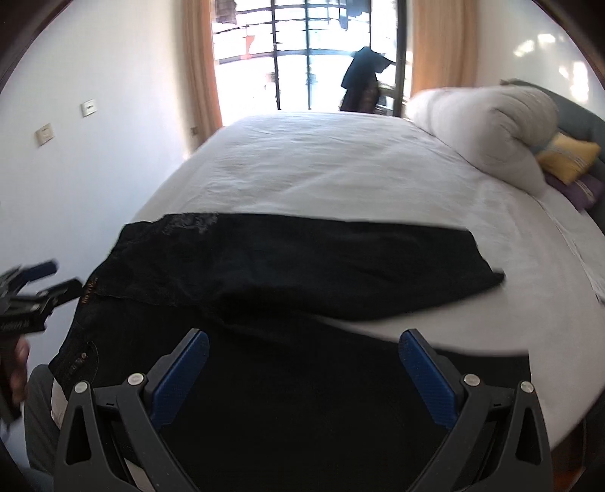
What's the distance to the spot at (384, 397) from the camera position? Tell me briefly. About 8.3 in from the camera.
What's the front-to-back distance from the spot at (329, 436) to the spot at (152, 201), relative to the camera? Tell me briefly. 12.9 in behind.
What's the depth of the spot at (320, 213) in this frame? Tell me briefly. Around 18.1 in.
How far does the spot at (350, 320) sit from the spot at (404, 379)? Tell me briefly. ~4.0 in
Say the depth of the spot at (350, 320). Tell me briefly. Roughly 11.3 in from the viewpoint.
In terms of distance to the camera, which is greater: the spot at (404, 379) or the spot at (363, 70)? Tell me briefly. It's the spot at (363, 70).
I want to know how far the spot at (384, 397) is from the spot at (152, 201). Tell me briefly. About 25.5 in, straight-line.
